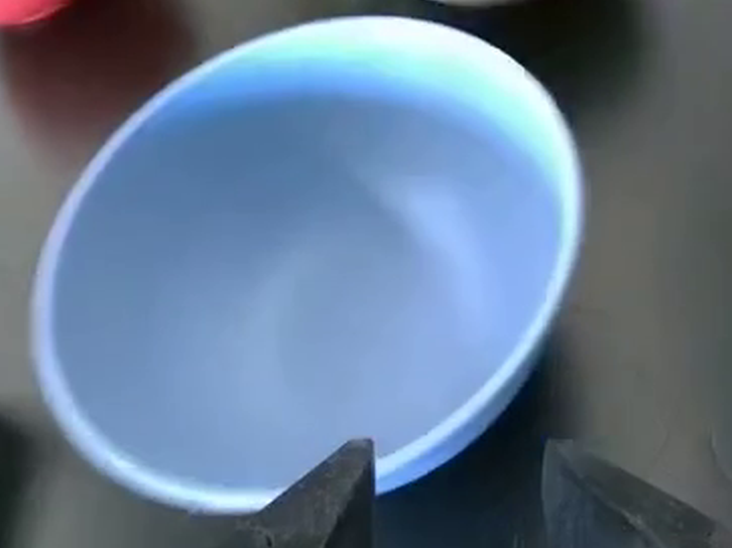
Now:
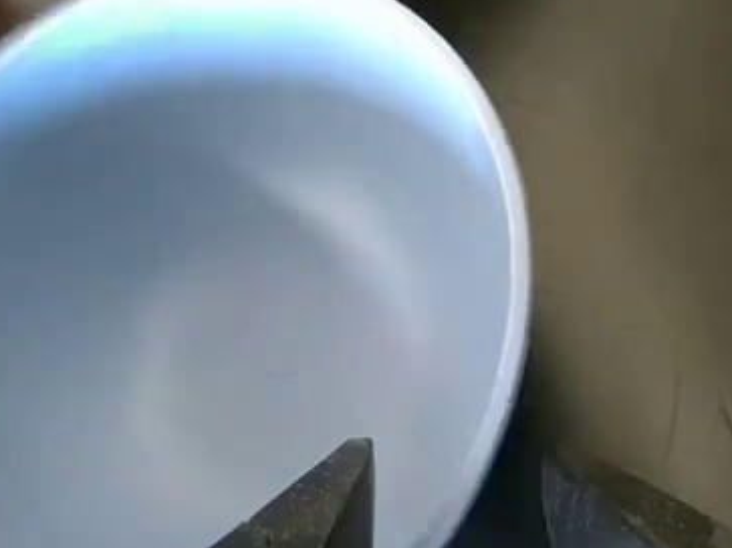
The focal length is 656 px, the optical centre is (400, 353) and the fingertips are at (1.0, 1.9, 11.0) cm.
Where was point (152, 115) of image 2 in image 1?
[314, 120]
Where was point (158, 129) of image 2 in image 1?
[315, 132]
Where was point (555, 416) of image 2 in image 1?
[564, 413]
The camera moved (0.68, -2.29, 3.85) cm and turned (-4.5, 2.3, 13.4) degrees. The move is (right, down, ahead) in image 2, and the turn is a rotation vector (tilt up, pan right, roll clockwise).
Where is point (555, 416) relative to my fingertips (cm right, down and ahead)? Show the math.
In image 1: (564, 413)
Lens distortion: small
Without the rotation = (564, 413) rotated by (4.5, -2.3, -13.4) degrees = (540, 325)
Disparity in y = 325 - 416 = -91 px
Pixels from centre = 325 - 353 = -28 px
Depth = (focal length * move down - pixels from centre * move ahead) / disparity = (656 * (-2.29) - (-28) * 3.85) / (-91) = (-1502.24 - (-107.8)) / (-91) = -1394.44 / (-91) = 15.3 cm
Right of the camera = (x - centre x) * depth / focal length = (555 - 400) * 15.3 / 656 = 3.6 cm
Down from the camera = (y - centre y) * depth / focal length = (416 - 353) * 15.3 / 656 = 1.5 cm
Offset = (right, down, depth) - fingertips = (3.6, 1.5, 15.3) - (1.0, 1.9, 11.0) = (2.6, -0.4, 4.3) cm
Would closing now pinch that exact spot? no
